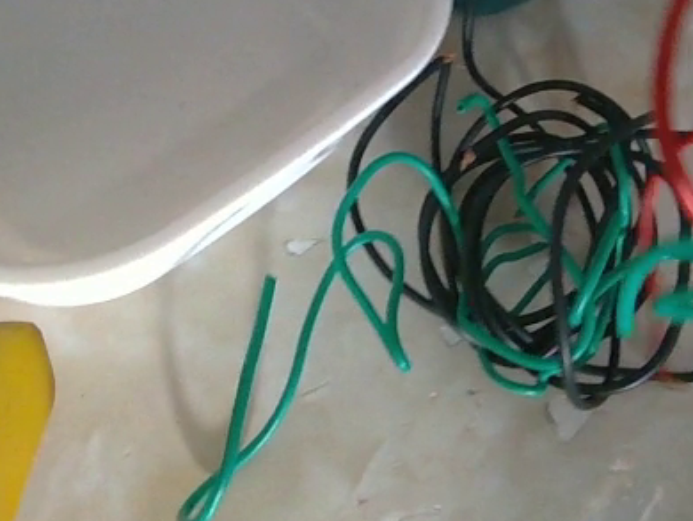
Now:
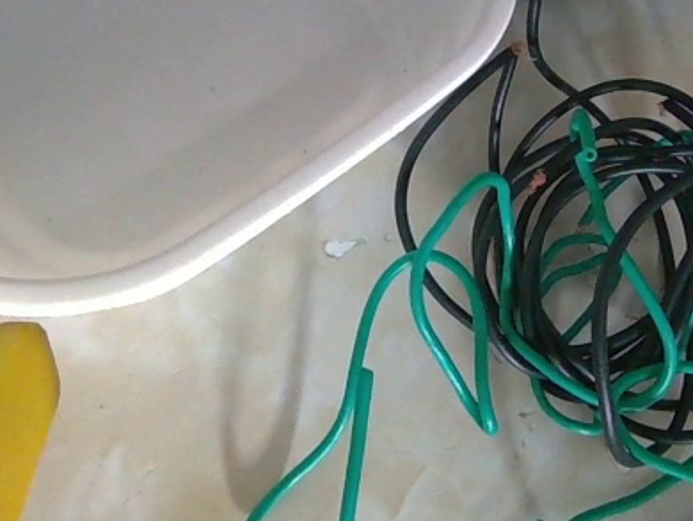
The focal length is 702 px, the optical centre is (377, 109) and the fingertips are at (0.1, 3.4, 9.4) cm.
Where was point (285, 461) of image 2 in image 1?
[244, 439]
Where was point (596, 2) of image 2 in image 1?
[531, 21]
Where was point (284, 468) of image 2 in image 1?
[242, 445]
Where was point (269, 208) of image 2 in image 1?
[229, 201]
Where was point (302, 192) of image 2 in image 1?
[261, 188]
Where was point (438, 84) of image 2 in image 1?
[380, 90]
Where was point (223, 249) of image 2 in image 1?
[188, 240]
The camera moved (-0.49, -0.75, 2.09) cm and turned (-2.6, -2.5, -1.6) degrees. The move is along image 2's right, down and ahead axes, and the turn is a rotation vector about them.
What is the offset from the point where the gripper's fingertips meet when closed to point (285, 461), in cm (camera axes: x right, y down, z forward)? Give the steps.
In image 1: (244, 439)
Lens distortion: small
Without the rotation = (244, 439) rotated by (2.6, 2.5, 1.6) degrees = (269, 395)
Parallax in y = 395 − 461 = -66 px
Pixels from centre = 395 − 109 = 286 px
Depth = (focal length × move down − pixels from centre × move ahead) / parallax = (702 × (-0.75) − 286 × 2.09) / (-66) = (-526.5 − 597.74) / (-66) = -1124.24 / (-66) = 17.0 cm
Right of the camera = (x − centre x) × depth / focal length = (285 − 377) × 17.0 / 702 = -2.2 cm
Down from the camera = (y − centre y) × depth / focal length = (461 − 109) × 17.0 / 702 = 8.5 cm
From the fingertips = (right, down, depth) − fingertips = (-2.2, 8.5, 17.0) − (0.1, 3.4, 9.4) = (-2.3, 5.1, 7.6) cm
Between the fingers? no
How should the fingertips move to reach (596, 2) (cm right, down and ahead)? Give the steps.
In image 1: (531, 21)
Lens distortion: small
Without the rotation = (531, 21) rotated by (2.6, 2.5, 1.6) degrees = (567, -8)
Parallax in x = 567 − 596 = -29 px
Pixels from centre = 567 − 377 = 190 px
Depth = (focal length × move right − pixels from centre × move ahead) / parallax = (702 × (-0.49) − 190 × 2.09) / (-29) = (-343.98 − 397.1) / (-29) = -741.08 / (-29) = 25.6 cm
Right of the camera = (x − centre x) × depth / focal length = (596 − 377) × 25.6 / 702 = 8.0 cm
Down from the camera = (y − centre y) × depth / focal length = (2 − 109) × 25.6 / 702 = -3.9 cm
From the fingertips = (right, down, depth) − fingertips = (8.0, -3.9, 25.6) − (0.1, 3.4, 9.4) = (7.9, -7.3, 16.2) cm
Between the fingers? no
